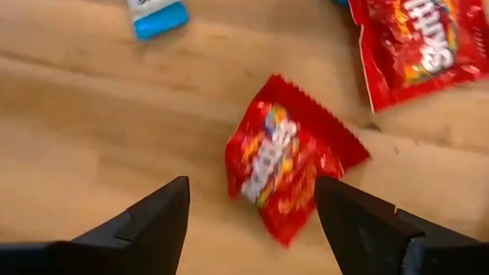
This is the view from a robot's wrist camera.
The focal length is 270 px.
To line up with the lone red candy packet at <290, 170>, the gripper must shift right.
To line up with the blue-and-white candy at <153, 13>, the gripper must shift left.
For the fingertips to be even with the lone red candy packet at <290, 170>, the arm must advance 45 mm.
Only counting the approach direction, the blue-and-white candy at <153, 13> is forward of the fingertip plane by 84 mm.
